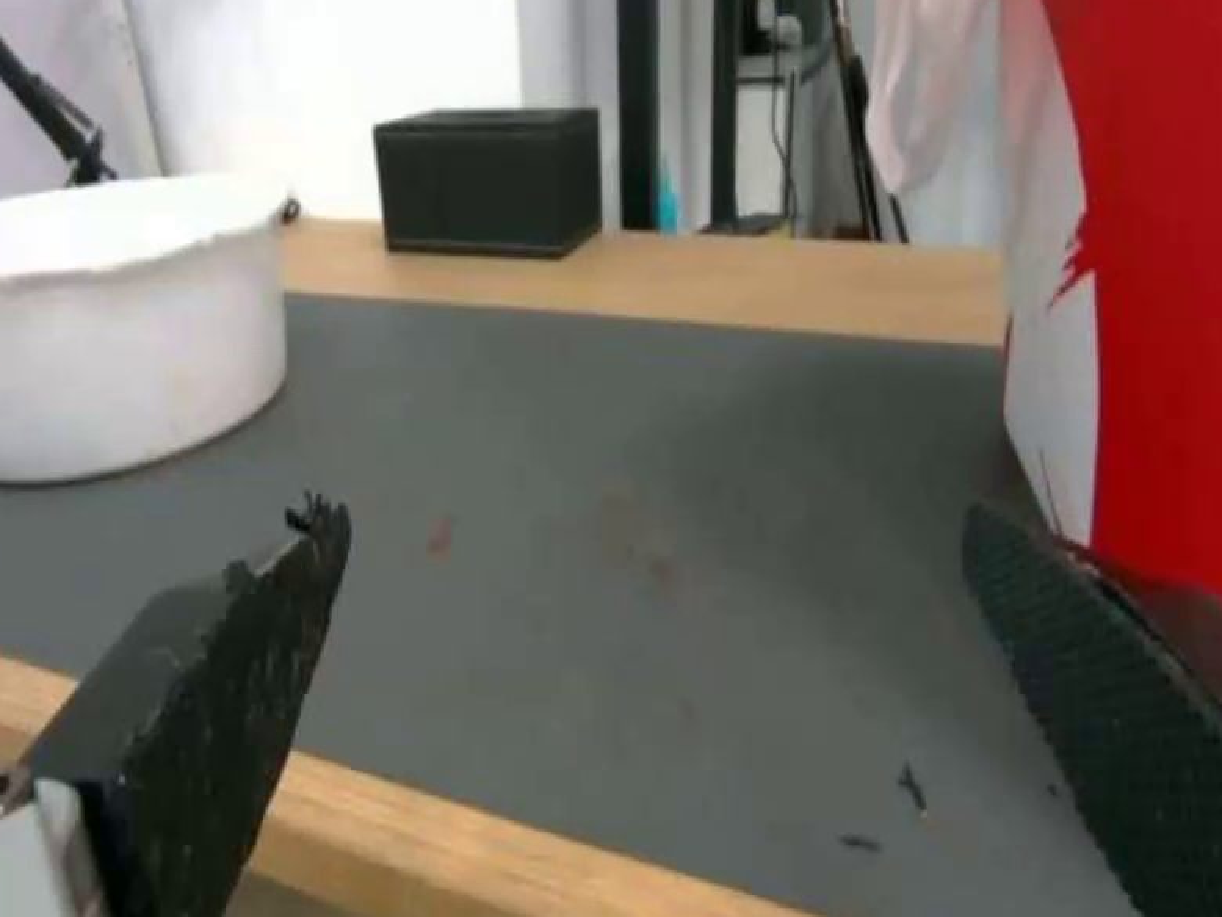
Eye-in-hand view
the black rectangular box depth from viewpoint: 736 mm
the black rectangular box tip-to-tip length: 224 mm
